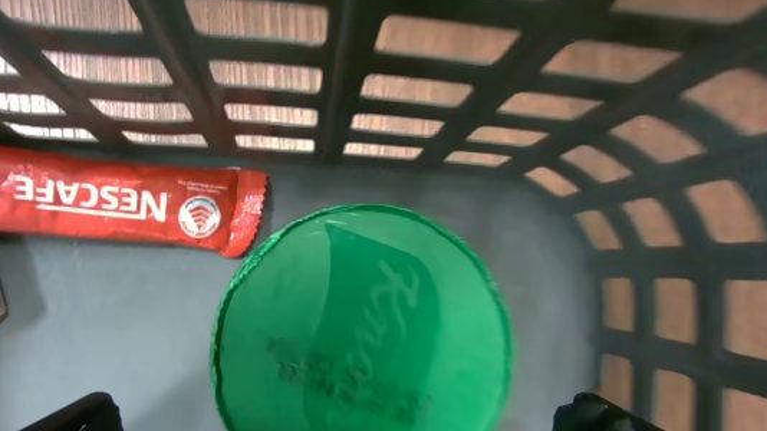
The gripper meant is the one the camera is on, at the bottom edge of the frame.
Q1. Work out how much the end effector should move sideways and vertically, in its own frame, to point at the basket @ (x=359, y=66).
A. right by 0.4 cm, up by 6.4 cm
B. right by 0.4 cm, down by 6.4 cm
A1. A

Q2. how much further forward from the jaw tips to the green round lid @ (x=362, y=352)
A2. 0.9 cm

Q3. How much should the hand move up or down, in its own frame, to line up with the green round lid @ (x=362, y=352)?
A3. up by 1.0 cm

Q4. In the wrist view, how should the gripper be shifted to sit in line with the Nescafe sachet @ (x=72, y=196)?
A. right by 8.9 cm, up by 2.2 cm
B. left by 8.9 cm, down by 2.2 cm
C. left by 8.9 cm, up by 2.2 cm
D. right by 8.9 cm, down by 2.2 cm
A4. C

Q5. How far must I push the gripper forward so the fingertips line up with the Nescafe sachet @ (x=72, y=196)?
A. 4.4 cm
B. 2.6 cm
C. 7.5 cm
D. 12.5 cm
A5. C

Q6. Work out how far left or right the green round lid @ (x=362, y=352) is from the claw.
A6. right by 0.4 cm

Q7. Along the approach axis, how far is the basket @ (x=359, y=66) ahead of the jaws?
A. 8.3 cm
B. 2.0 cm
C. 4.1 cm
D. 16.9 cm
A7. C

